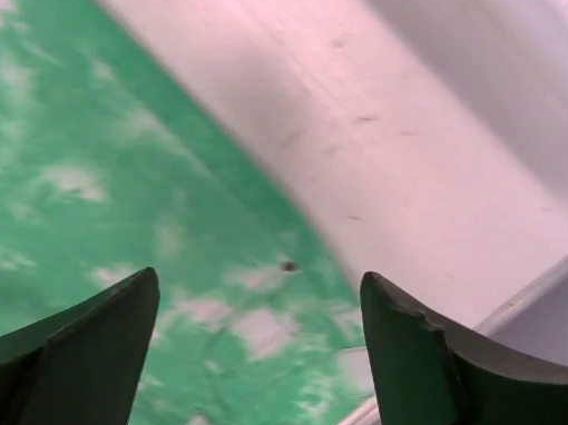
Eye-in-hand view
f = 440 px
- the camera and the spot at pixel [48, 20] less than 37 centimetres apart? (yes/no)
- yes
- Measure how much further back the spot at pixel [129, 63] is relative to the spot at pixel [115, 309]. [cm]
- It's 12.5 centimetres farther away.
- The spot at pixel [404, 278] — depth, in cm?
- The camera is 28.7 centimetres from the spot at pixel [404, 278].
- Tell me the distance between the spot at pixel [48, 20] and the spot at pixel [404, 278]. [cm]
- Best guess: 25.4 centimetres.
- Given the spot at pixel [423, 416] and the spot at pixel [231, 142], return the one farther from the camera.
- Probably the spot at pixel [231, 142].
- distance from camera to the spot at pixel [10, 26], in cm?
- The spot at pixel [10, 26] sits about 22.3 centimetres away.
